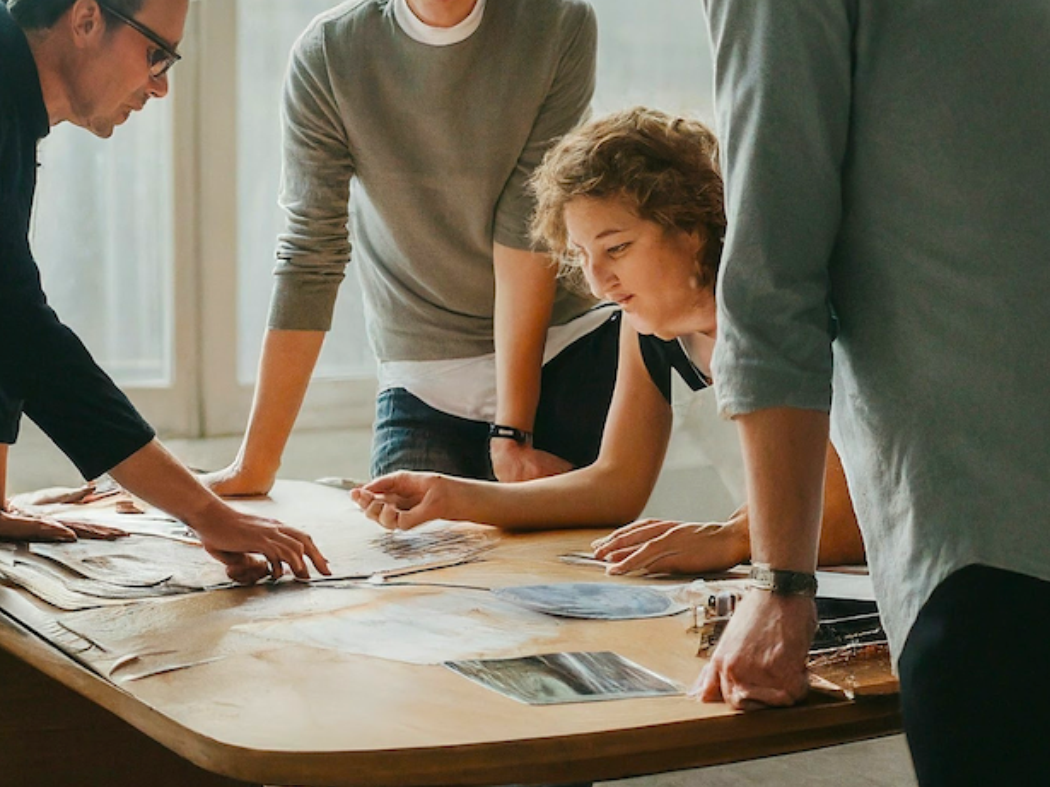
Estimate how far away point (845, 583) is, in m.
1.58
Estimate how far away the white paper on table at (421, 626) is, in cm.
145.1
